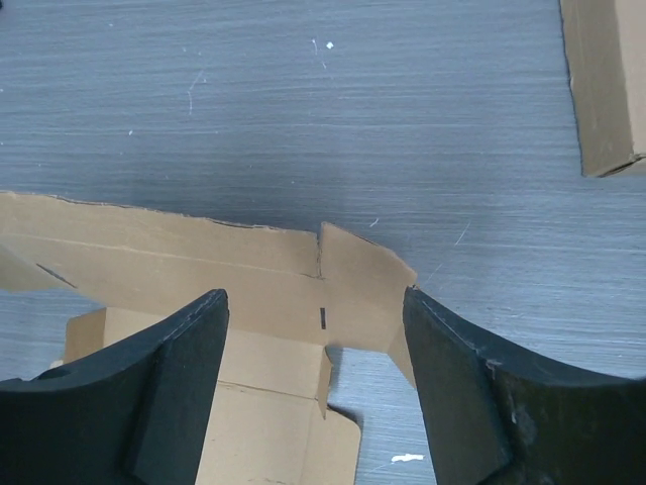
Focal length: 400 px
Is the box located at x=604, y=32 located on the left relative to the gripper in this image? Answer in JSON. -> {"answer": false}
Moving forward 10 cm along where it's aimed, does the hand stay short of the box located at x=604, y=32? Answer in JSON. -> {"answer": true}
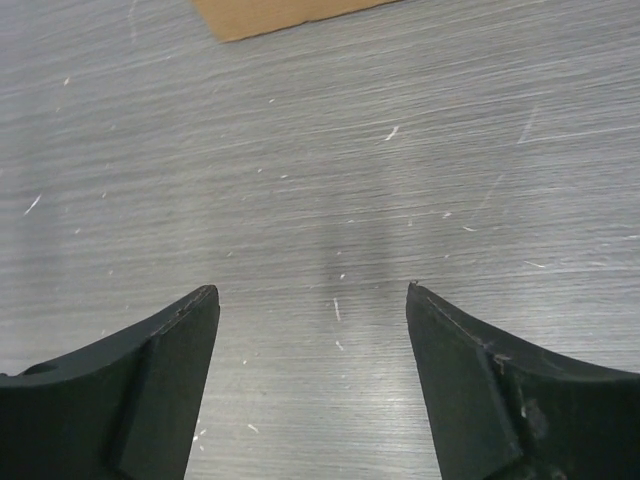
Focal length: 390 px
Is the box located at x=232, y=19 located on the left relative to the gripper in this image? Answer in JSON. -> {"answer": true}
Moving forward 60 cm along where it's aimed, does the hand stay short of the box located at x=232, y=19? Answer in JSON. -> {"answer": false}
